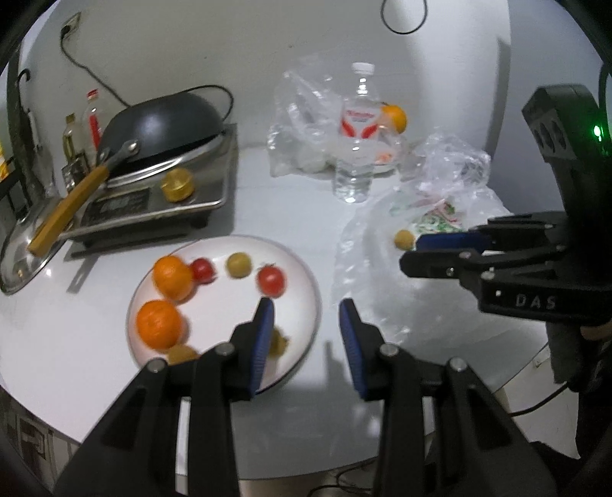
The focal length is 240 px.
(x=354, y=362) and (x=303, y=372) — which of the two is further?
(x=303, y=372)

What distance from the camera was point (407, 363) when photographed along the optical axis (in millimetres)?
67

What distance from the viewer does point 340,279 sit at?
0.240 meters

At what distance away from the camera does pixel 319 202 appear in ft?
1.233

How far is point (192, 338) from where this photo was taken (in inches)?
7.02

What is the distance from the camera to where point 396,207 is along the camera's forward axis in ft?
1.032

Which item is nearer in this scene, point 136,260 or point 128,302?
point 128,302

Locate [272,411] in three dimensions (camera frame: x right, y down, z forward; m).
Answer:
(-0.023, 0.122, 0.142)

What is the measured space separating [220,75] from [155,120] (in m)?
0.296

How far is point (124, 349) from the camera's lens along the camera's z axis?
0.538ft

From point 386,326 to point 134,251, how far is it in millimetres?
335

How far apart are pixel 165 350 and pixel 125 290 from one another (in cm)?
12.7

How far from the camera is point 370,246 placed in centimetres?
27.2

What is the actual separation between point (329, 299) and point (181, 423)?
0.180 meters

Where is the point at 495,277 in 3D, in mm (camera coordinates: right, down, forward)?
(82, 13, 75)

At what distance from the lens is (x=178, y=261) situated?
7.75 inches

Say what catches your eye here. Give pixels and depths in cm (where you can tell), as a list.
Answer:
- water bottle [358, 153]
- black wok [165, 122]: 30.7 cm
- white plate [306, 291]: 20.4 cm

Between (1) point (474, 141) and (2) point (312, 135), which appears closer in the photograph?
(2) point (312, 135)
